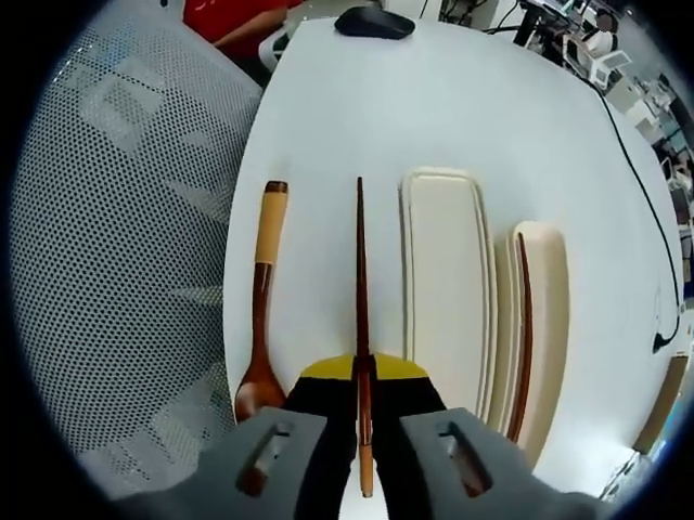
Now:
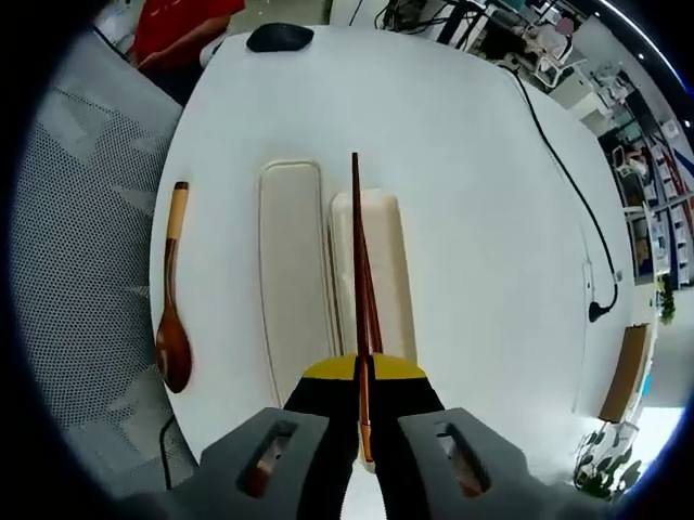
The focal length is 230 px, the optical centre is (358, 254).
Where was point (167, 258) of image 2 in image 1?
[258, 291]
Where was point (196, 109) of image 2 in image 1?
[282, 94]
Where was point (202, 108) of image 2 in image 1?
[289, 93]
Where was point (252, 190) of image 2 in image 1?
[388, 204]
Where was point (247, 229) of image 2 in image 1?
[386, 257]
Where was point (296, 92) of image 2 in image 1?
[415, 87]
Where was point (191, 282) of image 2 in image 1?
[296, 324]
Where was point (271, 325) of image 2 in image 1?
hidden
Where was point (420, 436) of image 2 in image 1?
on the gripper
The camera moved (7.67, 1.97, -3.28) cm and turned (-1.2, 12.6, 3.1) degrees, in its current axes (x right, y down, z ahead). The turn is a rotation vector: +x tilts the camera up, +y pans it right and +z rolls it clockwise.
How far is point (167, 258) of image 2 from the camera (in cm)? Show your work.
In image 1: (258, 291)
Lens distortion: too large to triangulate
Estimated depth ≈ 14.7 cm
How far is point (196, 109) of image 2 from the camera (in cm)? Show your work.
In image 1: (282, 94)
Lens distortion: too large to triangulate
Estimated depth ≈ 18.1 cm
